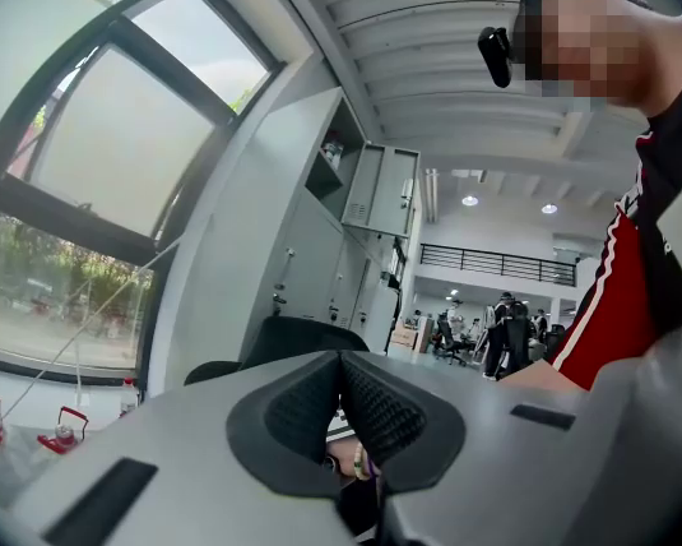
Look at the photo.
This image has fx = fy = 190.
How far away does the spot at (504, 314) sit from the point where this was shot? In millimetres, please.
1874 millimetres
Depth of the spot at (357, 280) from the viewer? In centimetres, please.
96.3 centimetres
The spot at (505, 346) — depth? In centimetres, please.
178.0 centimetres
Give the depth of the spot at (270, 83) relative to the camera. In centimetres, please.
93.1 centimetres
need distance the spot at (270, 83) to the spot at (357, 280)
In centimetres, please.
144.9 centimetres
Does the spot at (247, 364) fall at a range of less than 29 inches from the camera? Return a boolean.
True
